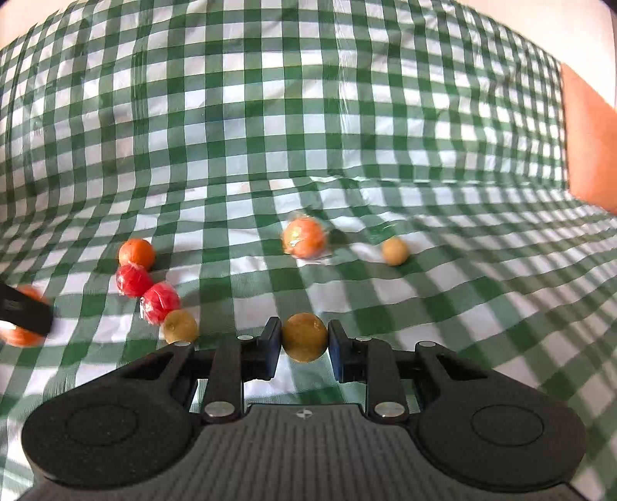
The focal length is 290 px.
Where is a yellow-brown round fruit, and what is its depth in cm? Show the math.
Location: (305, 333)
Edge pixels: (305, 312), (305, 362)
Apparent span = 362 − 312 = 50 px
Real span ≈ 2.2 cm
Depth = focal length × real span ÷ apparent span = 290 × 2.2 ÷ 50 = 12.8 cm
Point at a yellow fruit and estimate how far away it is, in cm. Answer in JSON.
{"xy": [178, 326], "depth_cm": 17.3}
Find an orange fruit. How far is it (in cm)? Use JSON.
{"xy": [135, 251], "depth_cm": 23.0}
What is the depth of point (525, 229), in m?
0.35
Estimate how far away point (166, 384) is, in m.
0.06
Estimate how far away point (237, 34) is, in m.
0.33
